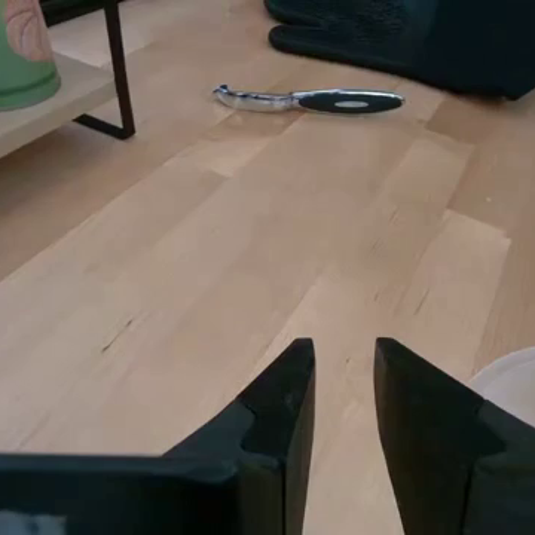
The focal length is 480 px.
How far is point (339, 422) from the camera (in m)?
0.213
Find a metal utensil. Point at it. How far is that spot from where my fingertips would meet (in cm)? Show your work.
Where the fingertips would meet: pixel (341, 357), depth ~ 11.0 cm
Metal utensil: pixel (330, 101), depth ~ 40.3 cm
Ahead = object depth - fingertip depth = 40.3 - 11.0 = 29.3 cm
Right of the fingertips ~ 1.8 cm
Down from the fingertips ~ -16.2 cm
Total distance = sqrt(ahead**2 + right**2 + down**2) = sqrt(29.3**2 + 1.8**2 + (-16.2)**2) = 33.5 cm
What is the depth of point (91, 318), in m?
0.238
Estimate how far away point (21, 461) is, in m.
0.035
